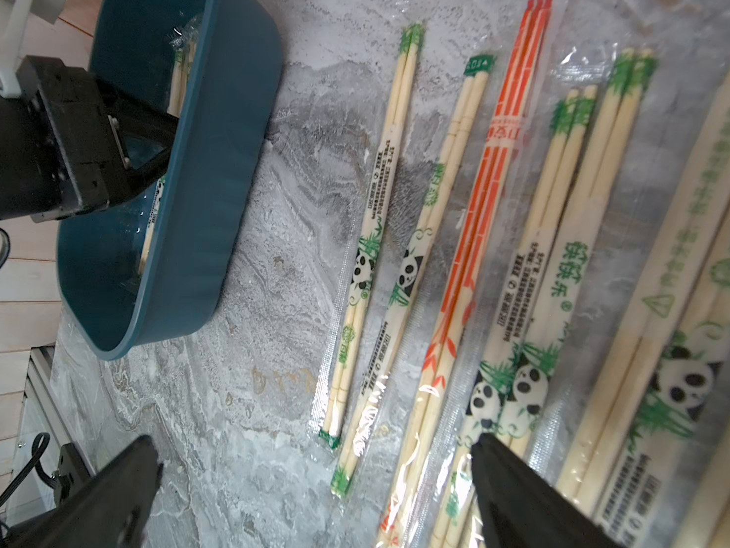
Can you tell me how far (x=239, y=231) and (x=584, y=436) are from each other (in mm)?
205

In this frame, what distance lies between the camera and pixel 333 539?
0.178 metres

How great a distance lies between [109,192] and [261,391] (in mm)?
138

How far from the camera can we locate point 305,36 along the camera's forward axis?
20.0 centimetres

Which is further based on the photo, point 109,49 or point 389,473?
point 109,49

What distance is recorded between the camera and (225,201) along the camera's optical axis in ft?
0.638

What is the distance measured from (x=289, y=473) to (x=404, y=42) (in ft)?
0.742

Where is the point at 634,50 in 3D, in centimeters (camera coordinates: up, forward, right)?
(7.2, 12.7, 9.1)

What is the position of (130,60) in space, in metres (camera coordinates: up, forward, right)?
(0.156, 0.231, -0.184)

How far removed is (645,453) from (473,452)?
5.7 centimetres

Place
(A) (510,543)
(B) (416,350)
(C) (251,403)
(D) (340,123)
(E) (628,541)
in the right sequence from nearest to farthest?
1. (A) (510,543)
2. (E) (628,541)
3. (B) (416,350)
4. (D) (340,123)
5. (C) (251,403)

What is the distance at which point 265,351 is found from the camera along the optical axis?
0.207 metres

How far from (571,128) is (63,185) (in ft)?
0.747

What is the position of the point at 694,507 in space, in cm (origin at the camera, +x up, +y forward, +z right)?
(-6.4, 11.6, 9.6)

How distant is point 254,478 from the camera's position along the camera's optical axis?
0.684ft

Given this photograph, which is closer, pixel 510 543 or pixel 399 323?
pixel 510 543

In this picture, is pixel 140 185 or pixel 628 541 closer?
pixel 628 541

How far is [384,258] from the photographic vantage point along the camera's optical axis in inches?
6.73

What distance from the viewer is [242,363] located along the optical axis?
0.713 ft

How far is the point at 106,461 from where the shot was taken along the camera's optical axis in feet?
1.039

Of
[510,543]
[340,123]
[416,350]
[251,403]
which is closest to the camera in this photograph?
[510,543]

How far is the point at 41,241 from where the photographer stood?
0.433 m

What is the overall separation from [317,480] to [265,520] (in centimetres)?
5.4
